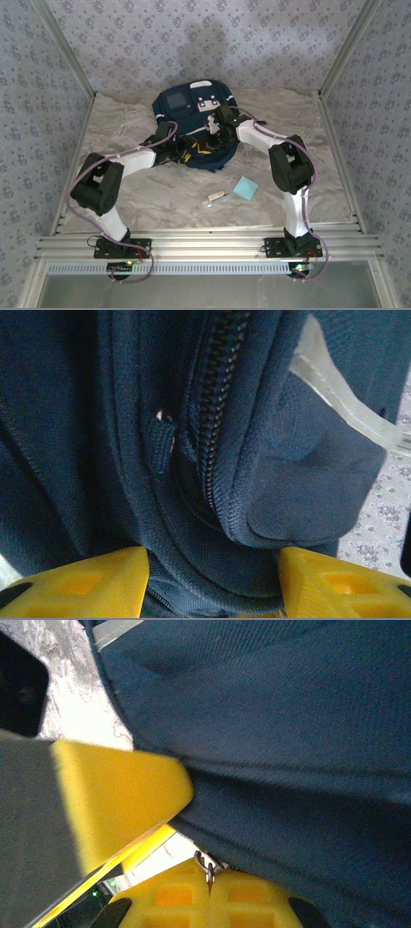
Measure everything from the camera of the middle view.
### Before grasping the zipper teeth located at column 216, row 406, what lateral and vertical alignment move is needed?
Right 0.1 inches and up 2.2 inches.

